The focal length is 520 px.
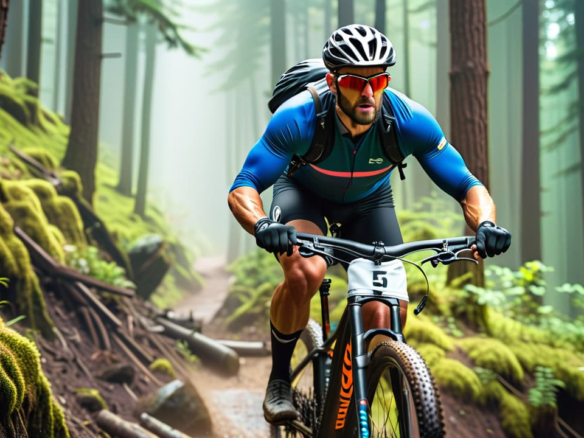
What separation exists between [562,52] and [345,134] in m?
30.2

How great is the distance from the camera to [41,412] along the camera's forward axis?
135 inches

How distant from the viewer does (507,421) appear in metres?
5.83

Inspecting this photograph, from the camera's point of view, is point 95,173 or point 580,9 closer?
point 95,173

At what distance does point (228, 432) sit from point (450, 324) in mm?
3247

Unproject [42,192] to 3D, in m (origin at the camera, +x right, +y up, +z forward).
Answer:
(-4.36, 0.46, 8.93)

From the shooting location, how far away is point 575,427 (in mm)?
6120

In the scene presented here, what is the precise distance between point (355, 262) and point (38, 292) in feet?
15.9

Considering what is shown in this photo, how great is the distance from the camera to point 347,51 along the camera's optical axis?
9.01 ft

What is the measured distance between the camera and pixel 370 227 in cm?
335

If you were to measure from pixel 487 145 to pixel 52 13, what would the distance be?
3032 centimetres

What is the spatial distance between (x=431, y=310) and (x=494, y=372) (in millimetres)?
1191

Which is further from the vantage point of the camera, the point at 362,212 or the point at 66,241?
the point at 66,241

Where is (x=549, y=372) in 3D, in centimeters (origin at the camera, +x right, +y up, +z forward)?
(304, -182, 618)

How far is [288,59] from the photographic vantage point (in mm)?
31832

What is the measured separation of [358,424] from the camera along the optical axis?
2482 mm

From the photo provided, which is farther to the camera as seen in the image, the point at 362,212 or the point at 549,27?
the point at 549,27

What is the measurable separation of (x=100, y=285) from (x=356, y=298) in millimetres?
5845

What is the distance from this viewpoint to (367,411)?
8.16 feet

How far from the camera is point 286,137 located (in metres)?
2.90

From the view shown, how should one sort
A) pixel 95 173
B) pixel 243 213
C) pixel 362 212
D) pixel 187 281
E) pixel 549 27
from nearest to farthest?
pixel 243 213 < pixel 362 212 < pixel 95 173 < pixel 187 281 < pixel 549 27

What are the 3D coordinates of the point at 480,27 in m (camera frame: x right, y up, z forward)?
(2.64, 2.68, 7.28)

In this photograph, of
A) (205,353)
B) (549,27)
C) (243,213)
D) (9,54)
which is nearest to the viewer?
(243,213)
